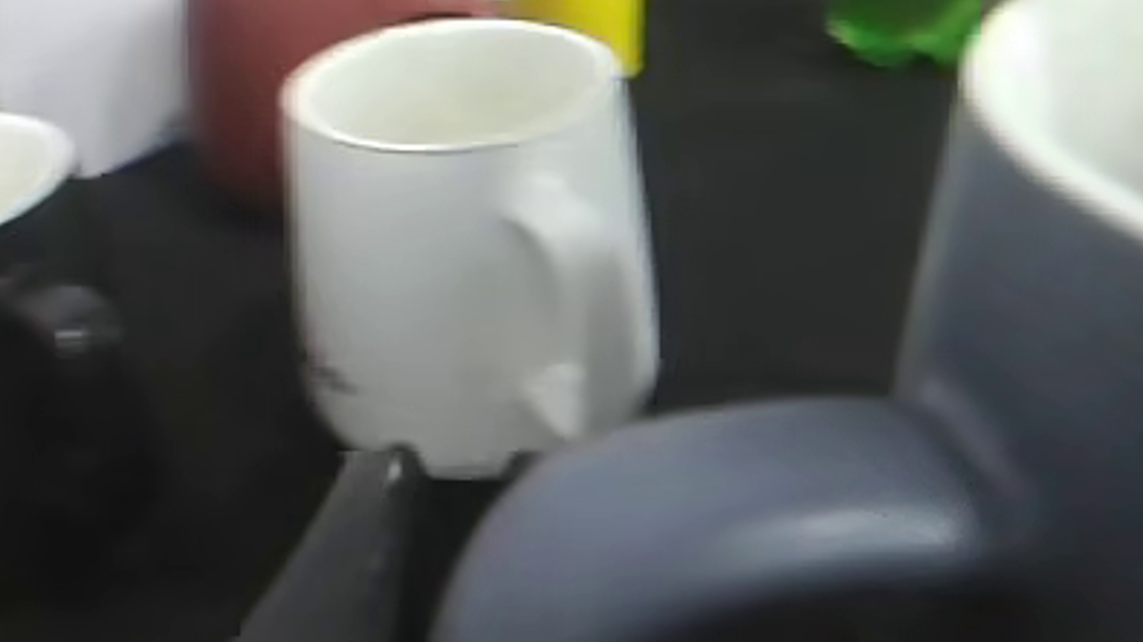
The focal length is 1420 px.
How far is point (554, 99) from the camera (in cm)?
36.0
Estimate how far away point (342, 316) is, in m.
0.33
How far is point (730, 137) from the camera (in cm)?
49.2
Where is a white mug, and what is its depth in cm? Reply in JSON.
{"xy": [473, 235], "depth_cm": 31.2}
